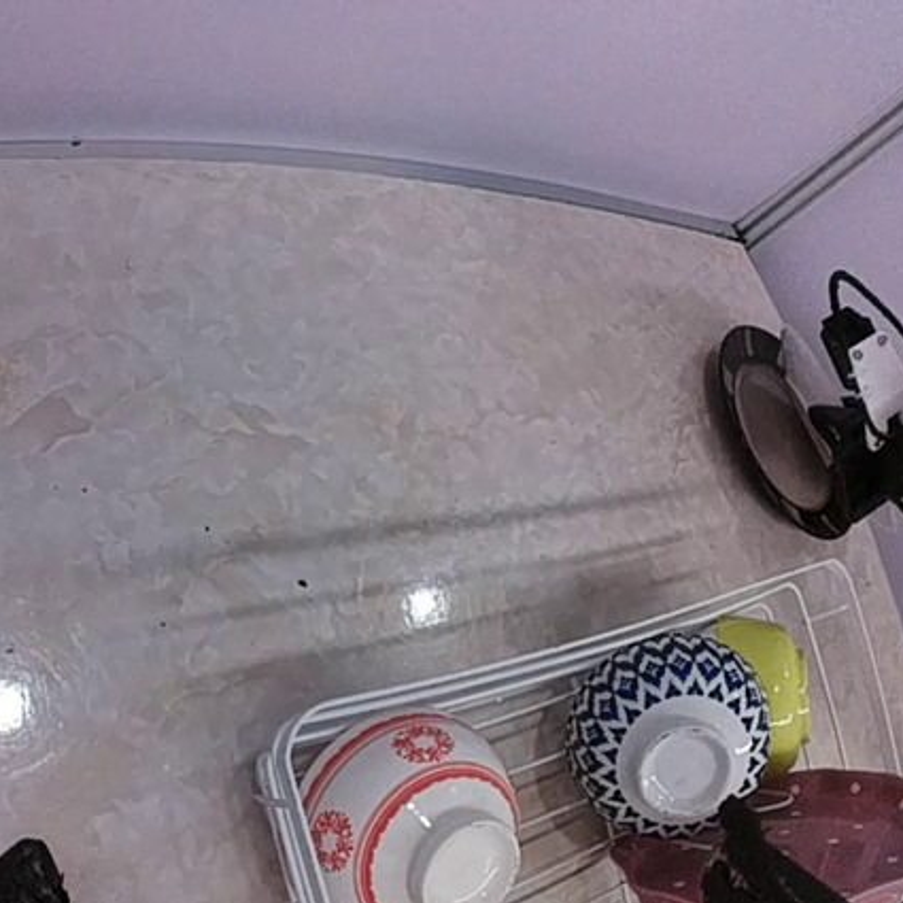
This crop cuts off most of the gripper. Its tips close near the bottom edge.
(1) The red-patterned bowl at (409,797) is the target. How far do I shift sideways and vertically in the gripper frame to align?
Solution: right: 1.4cm, down: 13.7cm
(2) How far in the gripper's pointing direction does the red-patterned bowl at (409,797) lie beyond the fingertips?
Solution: 14.0cm
